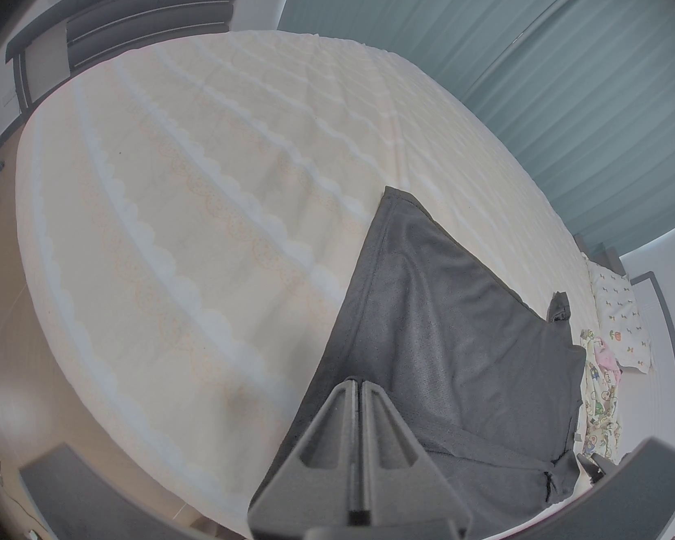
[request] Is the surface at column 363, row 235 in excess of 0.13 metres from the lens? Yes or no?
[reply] yes
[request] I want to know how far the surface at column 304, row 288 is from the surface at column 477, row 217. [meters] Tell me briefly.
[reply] ~0.304 metres
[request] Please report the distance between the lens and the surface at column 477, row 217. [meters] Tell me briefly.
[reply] Roughly 0.295 metres.
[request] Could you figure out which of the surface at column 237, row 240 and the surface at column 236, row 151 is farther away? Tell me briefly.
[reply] It's the surface at column 236, row 151.
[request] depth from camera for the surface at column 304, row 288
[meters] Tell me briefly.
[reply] 0.150 metres.
